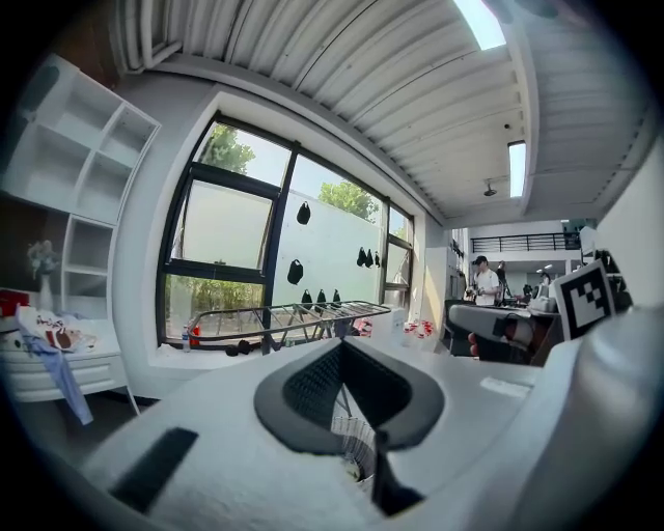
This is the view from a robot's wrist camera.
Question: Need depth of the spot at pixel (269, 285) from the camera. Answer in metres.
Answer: The camera is 1.327 metres from the spot at pixel (269, 285).

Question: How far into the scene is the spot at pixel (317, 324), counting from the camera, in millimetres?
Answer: Roughly 810 millimetres from the viewpoint.

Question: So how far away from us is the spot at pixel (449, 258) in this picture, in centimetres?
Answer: The depth is 245.0 centimetres.

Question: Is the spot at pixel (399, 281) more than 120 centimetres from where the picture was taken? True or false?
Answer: true

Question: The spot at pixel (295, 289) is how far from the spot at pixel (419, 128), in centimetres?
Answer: They're about 225.7 centimetres apart.

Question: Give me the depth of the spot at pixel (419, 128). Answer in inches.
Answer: 51.5 inches from the camera.

